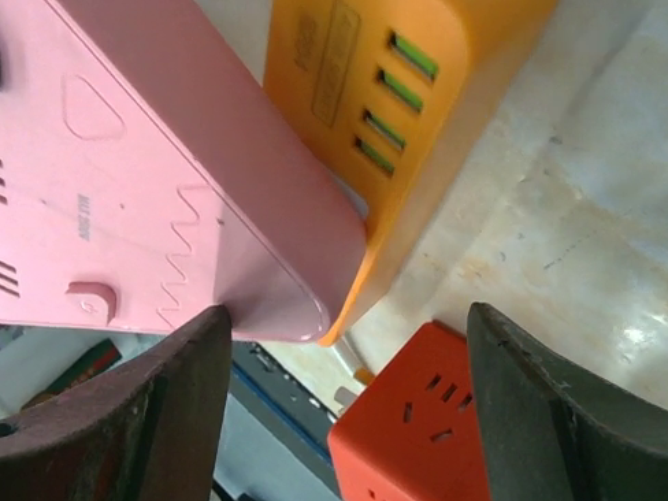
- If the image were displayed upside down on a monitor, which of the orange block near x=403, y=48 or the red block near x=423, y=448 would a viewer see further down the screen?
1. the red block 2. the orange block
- 2
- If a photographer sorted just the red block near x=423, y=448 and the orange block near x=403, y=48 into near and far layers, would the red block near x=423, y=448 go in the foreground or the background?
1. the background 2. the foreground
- 1
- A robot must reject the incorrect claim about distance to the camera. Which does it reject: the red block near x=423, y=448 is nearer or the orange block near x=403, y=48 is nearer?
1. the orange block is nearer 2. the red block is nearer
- 2
